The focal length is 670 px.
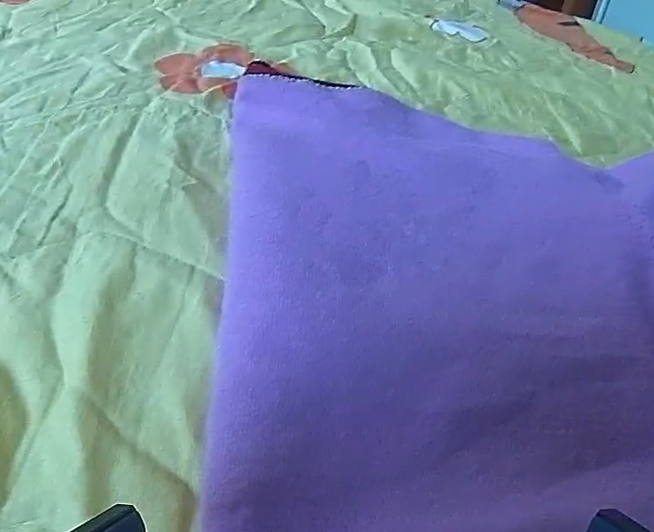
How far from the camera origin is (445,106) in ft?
1.436

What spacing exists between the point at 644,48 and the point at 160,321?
68.8 cm

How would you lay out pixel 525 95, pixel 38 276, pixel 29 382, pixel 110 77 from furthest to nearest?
pixel 525 95 > pixel 110 77 > pixel 38 276 > pixel 29 382

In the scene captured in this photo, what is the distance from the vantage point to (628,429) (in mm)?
216

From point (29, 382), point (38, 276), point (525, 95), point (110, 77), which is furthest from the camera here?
point (525, 95)

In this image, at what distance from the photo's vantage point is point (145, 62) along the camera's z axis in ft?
1.445

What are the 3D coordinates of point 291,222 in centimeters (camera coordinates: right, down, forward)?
(-1.5, -1.8, 27.8)

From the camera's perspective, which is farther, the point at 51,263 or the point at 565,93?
the point at 565,93

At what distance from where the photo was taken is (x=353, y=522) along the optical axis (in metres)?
0.180

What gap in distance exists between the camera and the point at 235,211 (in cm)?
28.8

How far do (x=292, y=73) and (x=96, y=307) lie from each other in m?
0.255

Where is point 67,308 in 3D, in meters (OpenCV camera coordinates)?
(-0.101, 0.014, 0.249)

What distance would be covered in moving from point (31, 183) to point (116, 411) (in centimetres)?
15.2

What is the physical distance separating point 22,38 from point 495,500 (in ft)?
1.549

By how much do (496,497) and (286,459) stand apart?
6.5 cm

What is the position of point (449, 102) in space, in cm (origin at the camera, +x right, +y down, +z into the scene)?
(8.2, -11.3, 44.5)

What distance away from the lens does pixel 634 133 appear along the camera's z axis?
470 millimetres

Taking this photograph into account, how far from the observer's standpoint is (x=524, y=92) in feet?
1.607

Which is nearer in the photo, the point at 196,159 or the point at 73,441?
the point at 73,441

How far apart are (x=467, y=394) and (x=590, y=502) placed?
5.4 centimetres

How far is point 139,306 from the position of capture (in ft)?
0.836

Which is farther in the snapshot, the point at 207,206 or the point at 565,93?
the point at 565,93

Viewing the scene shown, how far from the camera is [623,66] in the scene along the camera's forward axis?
60.8 centimetres
